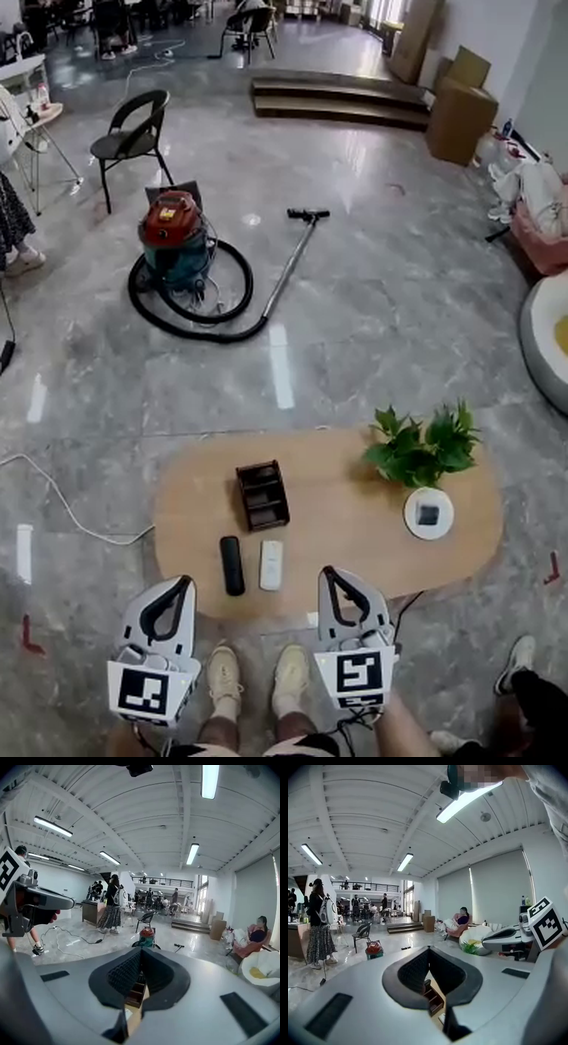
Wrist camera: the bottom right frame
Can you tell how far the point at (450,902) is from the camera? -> 11.0 feet
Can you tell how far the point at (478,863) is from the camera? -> 7.6 feet
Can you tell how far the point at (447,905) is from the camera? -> 11.5 feet
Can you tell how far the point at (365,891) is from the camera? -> 16.7 feet
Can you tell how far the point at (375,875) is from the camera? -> 11.1 feet
